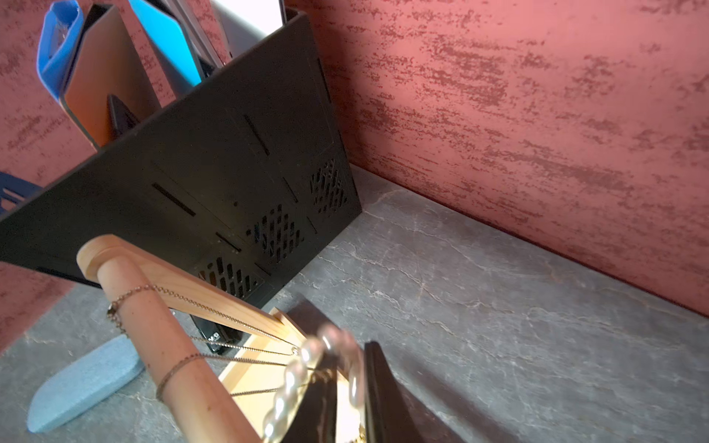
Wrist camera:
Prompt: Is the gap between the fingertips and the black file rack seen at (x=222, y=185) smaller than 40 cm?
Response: Yes.

